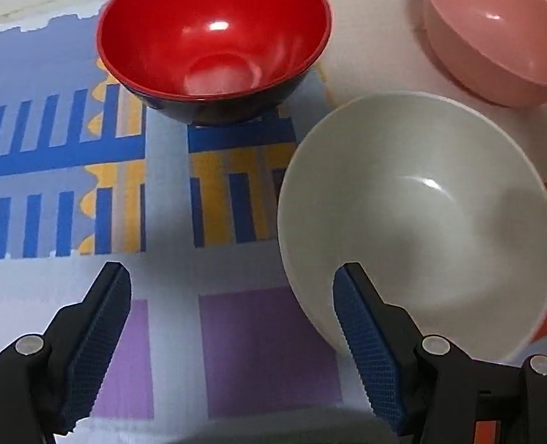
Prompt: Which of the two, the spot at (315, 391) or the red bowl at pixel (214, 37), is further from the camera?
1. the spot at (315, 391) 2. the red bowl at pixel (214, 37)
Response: 2. the red bowl at pixel (214, 37)

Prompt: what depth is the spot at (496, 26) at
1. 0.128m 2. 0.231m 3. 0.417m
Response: 2. 0.231m

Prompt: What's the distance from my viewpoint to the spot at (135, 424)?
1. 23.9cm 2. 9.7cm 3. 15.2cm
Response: 3. 15.2cm

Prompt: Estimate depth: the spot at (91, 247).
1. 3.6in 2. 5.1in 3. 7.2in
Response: 3. 7.2in

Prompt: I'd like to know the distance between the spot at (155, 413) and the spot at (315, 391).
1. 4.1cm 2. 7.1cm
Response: 2. 7.1cm

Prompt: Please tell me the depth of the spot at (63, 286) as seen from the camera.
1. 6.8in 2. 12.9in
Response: 1. 6.8in

